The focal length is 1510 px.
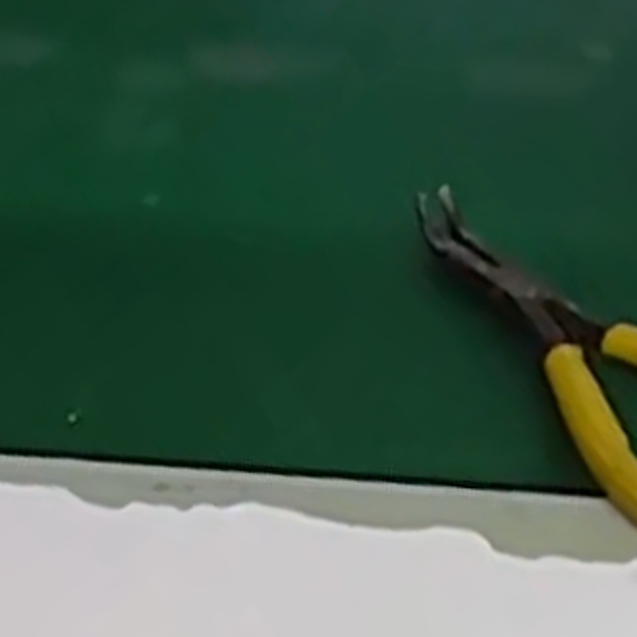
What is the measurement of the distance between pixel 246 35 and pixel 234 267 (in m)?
0.080

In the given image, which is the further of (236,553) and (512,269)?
(512,269)

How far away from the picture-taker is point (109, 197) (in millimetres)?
380

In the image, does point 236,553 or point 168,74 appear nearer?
point 236,553

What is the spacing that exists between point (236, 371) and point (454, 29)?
0.123 m

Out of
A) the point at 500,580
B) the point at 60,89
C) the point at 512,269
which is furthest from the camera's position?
the point at 60,89

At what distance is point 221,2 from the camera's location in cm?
43.4

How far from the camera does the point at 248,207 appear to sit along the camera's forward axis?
1.250 ft

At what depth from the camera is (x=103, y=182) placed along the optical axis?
1.245 ft

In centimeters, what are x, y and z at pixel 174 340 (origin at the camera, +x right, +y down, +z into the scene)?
(-3.7, 0.6, 38.6)

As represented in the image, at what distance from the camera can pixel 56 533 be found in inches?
10.39

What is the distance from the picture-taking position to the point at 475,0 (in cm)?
44.9

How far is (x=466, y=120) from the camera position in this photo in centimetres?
39.9

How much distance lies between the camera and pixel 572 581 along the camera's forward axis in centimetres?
26.2

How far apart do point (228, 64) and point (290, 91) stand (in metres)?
0.020

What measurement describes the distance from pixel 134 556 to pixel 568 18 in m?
0.247

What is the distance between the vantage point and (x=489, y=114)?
0.403 metres

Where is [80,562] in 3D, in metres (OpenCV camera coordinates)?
(-0.042, 0.043, 0.261)

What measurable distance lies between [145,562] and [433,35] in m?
0.216

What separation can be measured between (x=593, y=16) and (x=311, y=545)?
24.0 centimetres

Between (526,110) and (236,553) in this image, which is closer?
(236,553)

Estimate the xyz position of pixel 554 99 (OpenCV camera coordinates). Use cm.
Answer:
(6.3, -5.9, 41.5)

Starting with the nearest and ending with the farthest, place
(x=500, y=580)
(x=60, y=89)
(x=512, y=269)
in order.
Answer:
(x=500, y=580)
(x=512, y=269)
(x=60, y=89)
